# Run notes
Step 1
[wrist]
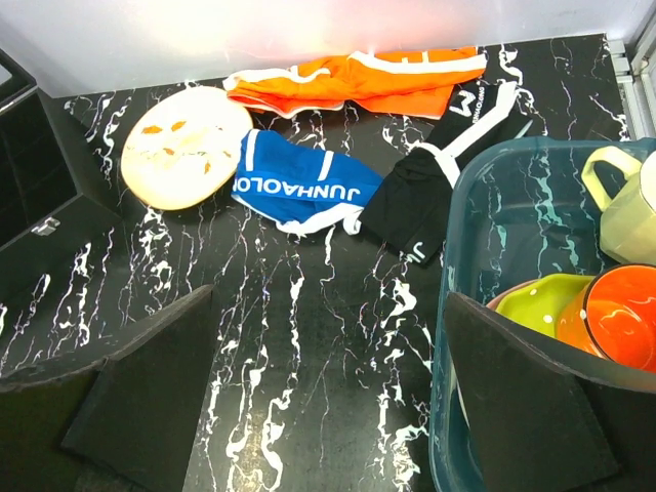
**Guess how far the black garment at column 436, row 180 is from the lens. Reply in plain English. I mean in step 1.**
The range from the camera to the black garment at column 436, row 180 is 18 in.

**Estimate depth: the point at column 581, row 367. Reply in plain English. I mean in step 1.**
The depth of the point at column 581, row 367 is 3 in.

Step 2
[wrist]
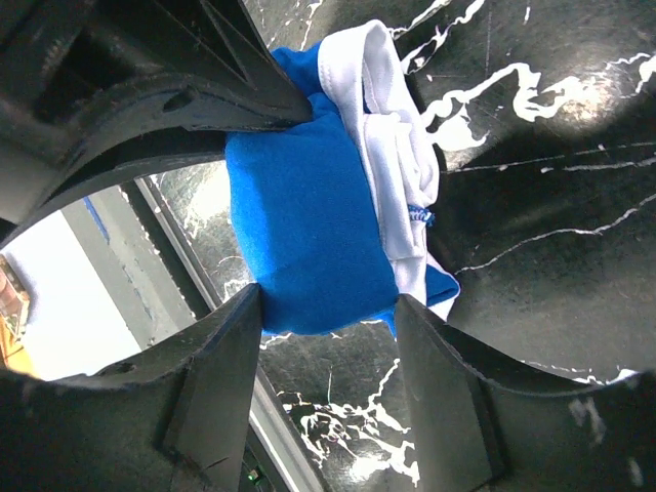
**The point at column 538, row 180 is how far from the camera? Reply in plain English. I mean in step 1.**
In camera coordinates, the point at column 538, row 180 has a depth of 17 in.

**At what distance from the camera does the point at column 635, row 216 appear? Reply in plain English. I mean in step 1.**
The depth of the point at column 635, row 216 is 13 in.

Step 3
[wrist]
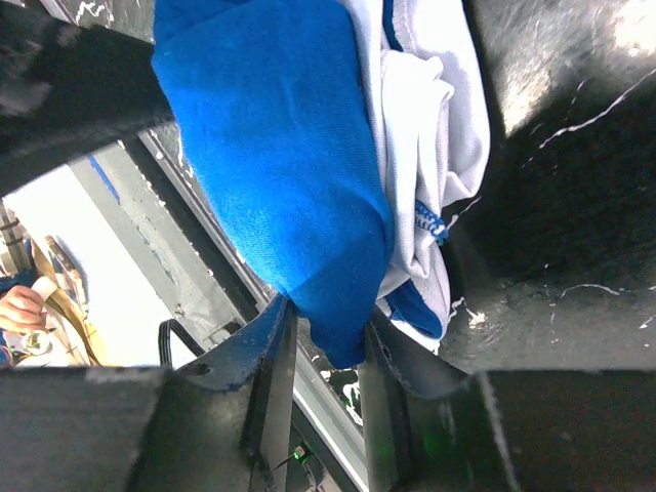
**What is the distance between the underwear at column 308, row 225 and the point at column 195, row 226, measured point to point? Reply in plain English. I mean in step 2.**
In the real scene, the underwear at column 308, row 225 and the point at column 195, row 226 are separated by 6 in, point to point.

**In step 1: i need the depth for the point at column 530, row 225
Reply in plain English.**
Seen from the camera, the point at column 530, row 225 lies at a depth of 17 in.

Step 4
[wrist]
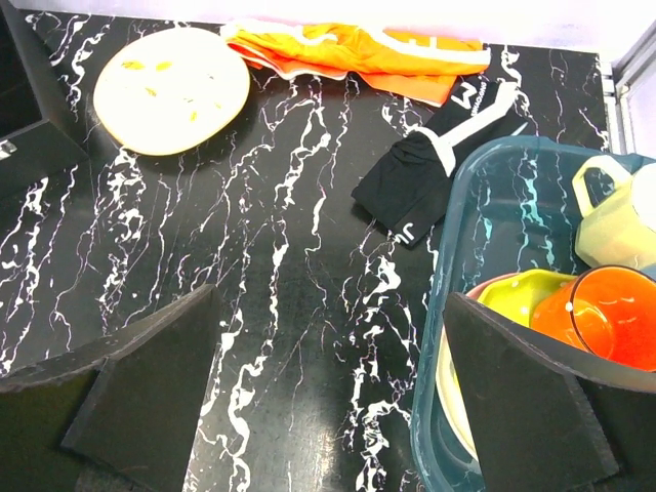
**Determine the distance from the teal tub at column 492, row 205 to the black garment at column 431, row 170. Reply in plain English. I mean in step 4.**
A straight line from the teal tub at column 492, row 205 to the black garment at column 431, row 170 would be 3 in long.

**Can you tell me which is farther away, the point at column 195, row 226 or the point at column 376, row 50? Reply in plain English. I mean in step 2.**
Ranking the point at column 195, row 226 and the point at column 376, row 50 by depth, the farther comes out as the point at column 195, row 226.

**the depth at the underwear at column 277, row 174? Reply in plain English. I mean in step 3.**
The distance between the lens and the underwear at column 277, row 174 is 4 in.

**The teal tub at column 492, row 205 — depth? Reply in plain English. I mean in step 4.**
The distance between the lens and the teal tub at column 492, row 205 is 19 in.

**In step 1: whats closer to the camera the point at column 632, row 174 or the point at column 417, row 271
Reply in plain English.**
Looking at the point at column 632, row 174 and the point at column 417, row 271, what sits nearer the lens is the point at column 632, row 174.

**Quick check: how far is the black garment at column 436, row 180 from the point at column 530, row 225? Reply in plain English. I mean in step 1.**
The vector from the black garment at column 436, row 180 to the point at column 530, row 225 has a length of 5 in.

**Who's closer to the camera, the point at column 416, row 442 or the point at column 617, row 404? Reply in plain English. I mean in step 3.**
Measured from the camera, the closer of the point at column 416, row 442 and the point at column 617, row 404 is the point at column 617, row 404.

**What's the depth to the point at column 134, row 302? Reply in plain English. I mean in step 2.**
The estimated depth of the point at column 134, row 302 from the camera is 14 in.

